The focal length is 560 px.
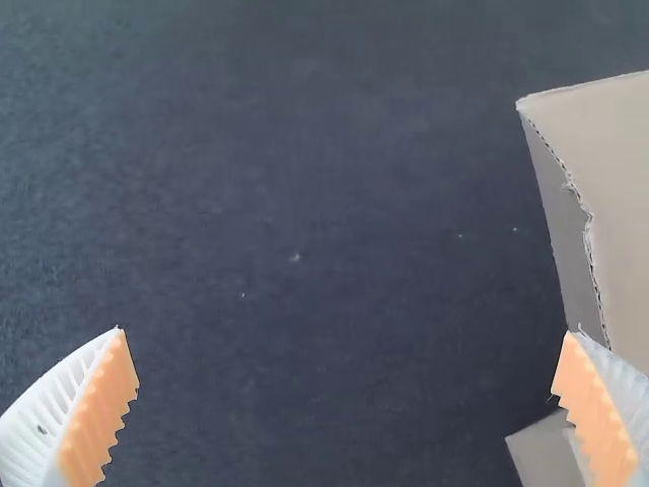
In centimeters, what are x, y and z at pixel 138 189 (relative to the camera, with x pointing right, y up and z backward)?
(-13.3, 4.0, -32.9)

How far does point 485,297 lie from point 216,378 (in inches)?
6.18

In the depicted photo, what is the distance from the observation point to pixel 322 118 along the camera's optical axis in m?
0.352

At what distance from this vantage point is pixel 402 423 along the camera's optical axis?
0.934 feet

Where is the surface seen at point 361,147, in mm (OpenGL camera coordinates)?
(7, 66, -344)

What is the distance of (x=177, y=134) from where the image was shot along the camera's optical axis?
1.129 ft

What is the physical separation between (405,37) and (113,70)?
22.0 cm

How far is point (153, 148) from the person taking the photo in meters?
0.340

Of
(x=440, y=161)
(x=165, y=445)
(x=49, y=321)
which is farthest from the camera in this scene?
(x=440, y=161)

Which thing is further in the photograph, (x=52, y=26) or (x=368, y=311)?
(x=52, y=26)

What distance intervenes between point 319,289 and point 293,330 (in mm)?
27

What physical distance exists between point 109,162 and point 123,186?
23 mm

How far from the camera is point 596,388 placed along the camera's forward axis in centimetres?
10.1

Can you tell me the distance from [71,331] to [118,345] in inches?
8.34

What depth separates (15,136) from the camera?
34.3 cm

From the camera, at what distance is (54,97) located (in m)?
0.356

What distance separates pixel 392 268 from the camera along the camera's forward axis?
1.038ft

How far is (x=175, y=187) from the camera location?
13.00 inches

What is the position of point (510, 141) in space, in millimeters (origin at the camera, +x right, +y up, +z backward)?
(106, 74, -352)

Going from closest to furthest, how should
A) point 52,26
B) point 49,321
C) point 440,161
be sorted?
point 49,321 < point 440,161 < point 52,26

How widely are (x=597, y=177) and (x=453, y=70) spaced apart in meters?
0.215

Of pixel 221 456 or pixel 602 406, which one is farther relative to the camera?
pixel 221 456

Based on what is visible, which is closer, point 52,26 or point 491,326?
point 491,326
